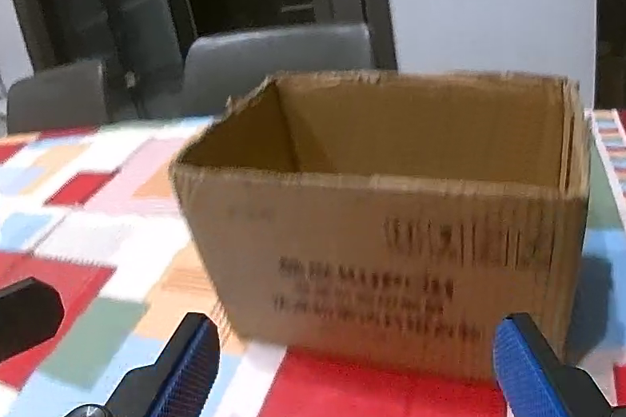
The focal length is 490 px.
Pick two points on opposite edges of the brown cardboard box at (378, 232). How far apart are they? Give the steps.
True size ≈ 20.6 cm
Edge pixels: (376, 362), (381, 72)
Size in pixels = √((381 - 376)² + (362 - 72)²) = 290 px
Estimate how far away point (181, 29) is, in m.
1.652
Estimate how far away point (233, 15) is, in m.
3.542
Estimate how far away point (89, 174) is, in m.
0.672
